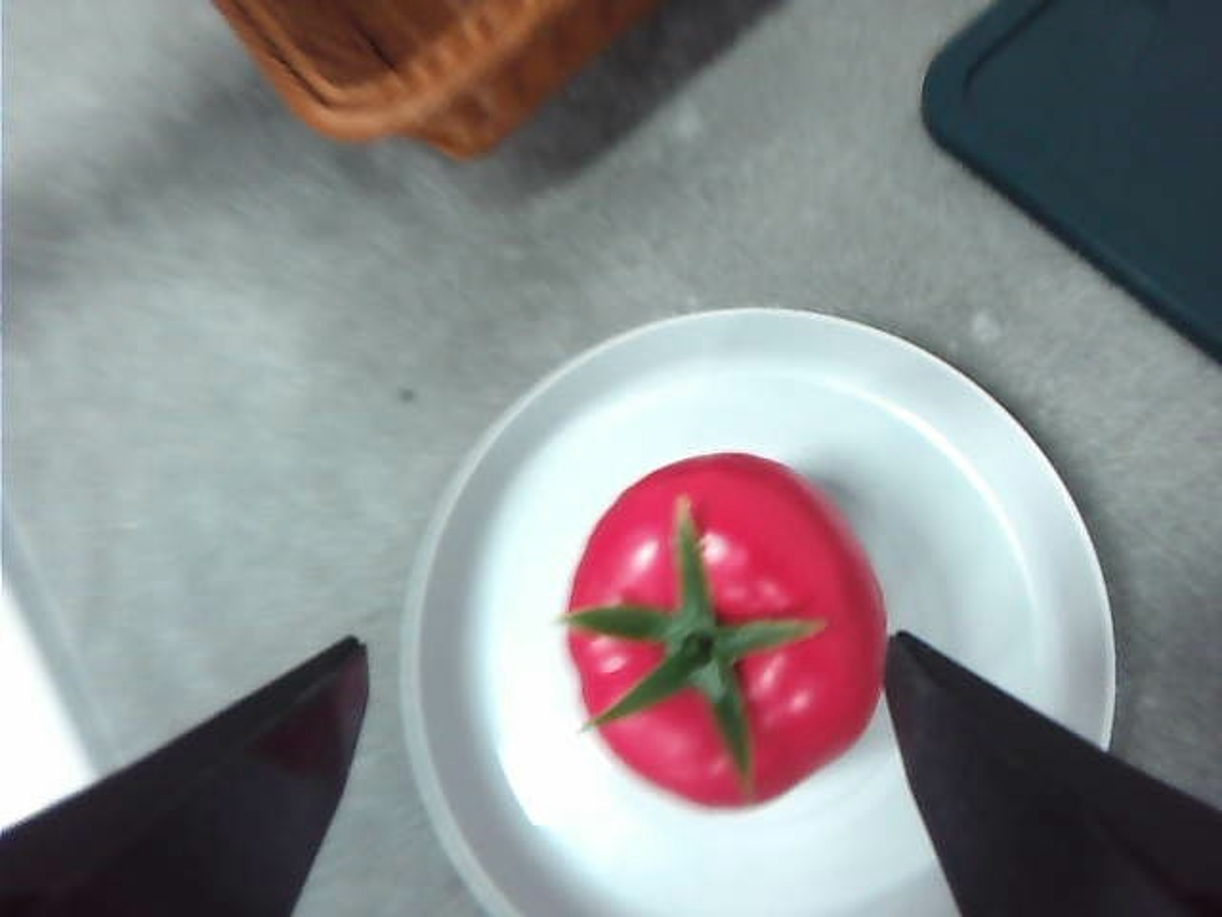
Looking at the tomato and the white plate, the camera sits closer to the tomato.
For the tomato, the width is 7.0 centimeters.
